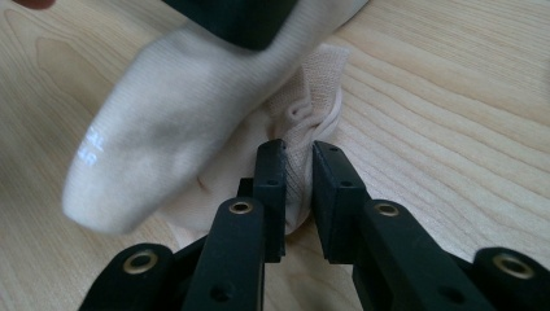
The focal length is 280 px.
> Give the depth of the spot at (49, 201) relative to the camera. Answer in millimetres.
Approximately 125 millimetres
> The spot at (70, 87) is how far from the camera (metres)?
Approximately 0.161 metres
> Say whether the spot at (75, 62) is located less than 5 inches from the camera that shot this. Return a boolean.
False
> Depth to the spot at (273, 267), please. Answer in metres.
Approximately 0.101 metres
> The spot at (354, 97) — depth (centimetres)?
Approximately 13.6 centimetres
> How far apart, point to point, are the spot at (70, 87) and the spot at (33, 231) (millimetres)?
Approximately 85 millimetres
